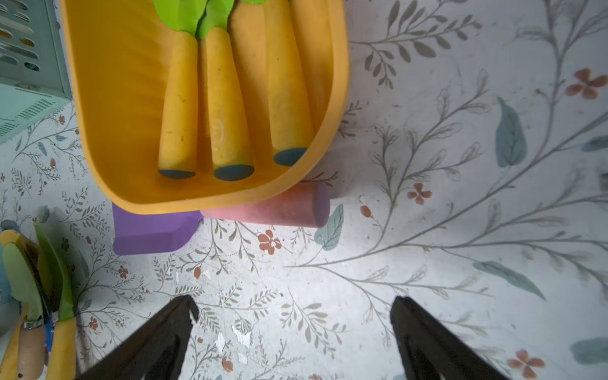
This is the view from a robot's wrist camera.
Please say if the box seen at (108, 98) is on the left or right of the tool.
=> left
quick one: wrist camera frame, up or down for the fingers to point at the box seen at (108, 98)
=> up
Would the gripper still be short of the box seen at (108, 98) after advancing 3.8cm in the direction it points?
=> Yes
